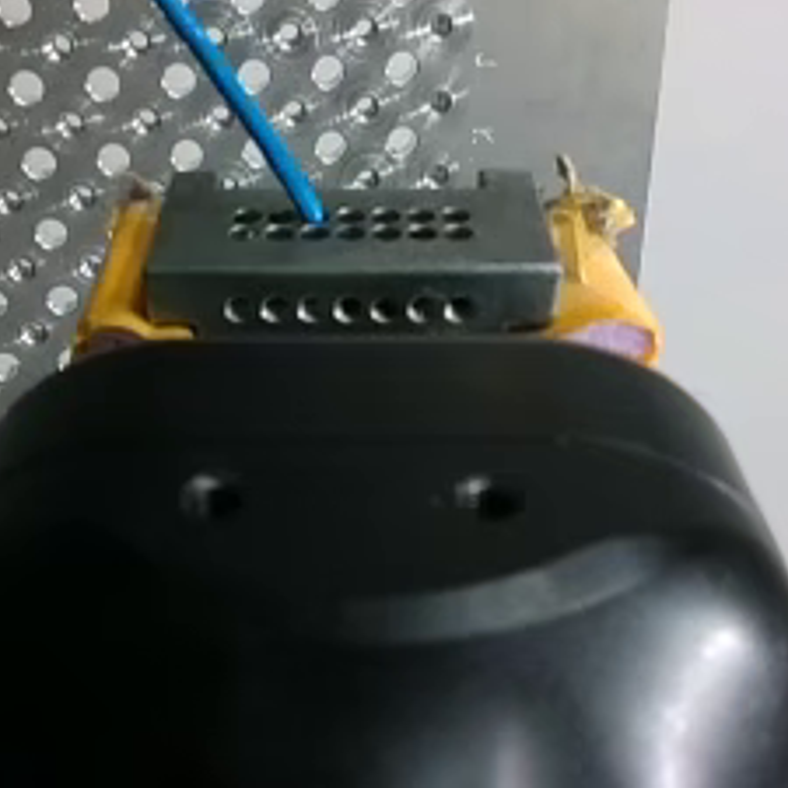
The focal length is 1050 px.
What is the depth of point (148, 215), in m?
0.137
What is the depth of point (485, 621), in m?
0.070
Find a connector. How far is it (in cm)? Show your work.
Position in the image: (344, 253)
Edge pixels: (148, 255), (558, 255)
Size in pixels = 558 - 148 = 410 px
Physical size ≈ 4.8 cm
Distance from the camera = focal length · physical size / size in pixels = 1050 · 4.8 / 410 = 12.3 cm
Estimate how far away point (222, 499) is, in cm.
8.1
